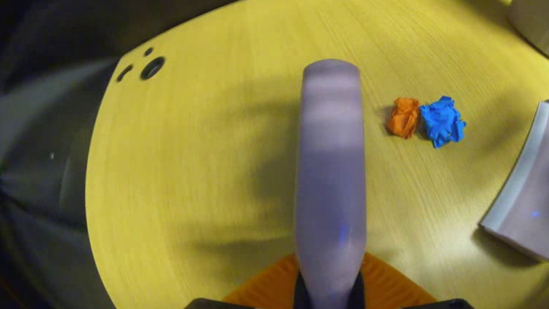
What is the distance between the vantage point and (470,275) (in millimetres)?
118

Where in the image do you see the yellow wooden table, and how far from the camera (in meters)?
(210,172), 0.228 meters

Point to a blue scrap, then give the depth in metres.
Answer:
(443, 121), 0.156 metres

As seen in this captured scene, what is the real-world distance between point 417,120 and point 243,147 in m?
0.164

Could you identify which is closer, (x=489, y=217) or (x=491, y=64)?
(x=489, y=217)

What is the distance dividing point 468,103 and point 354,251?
20.8 centimetres

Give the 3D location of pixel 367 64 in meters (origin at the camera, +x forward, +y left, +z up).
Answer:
(0.222, -0.097, 0.113)

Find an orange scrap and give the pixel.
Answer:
[402, 116]

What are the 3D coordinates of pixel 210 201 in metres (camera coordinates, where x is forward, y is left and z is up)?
(0.217, 0.064, -0.051)

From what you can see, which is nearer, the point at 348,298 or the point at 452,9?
the point at 348,298

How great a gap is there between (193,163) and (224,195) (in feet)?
0.185

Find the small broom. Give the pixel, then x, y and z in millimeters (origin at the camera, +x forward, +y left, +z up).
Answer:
(330, 172), at (107, -26, -10)

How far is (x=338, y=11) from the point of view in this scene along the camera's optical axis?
10.61 inches

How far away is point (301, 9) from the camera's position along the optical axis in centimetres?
29.2

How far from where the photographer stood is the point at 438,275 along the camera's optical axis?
0.428 ft

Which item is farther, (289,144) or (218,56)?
(218,56)

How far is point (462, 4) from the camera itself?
0.701 ft

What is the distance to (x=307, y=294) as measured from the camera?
0.095 meters

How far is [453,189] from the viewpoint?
15.2 cm

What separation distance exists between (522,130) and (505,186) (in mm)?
83

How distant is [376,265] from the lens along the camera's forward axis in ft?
0.349
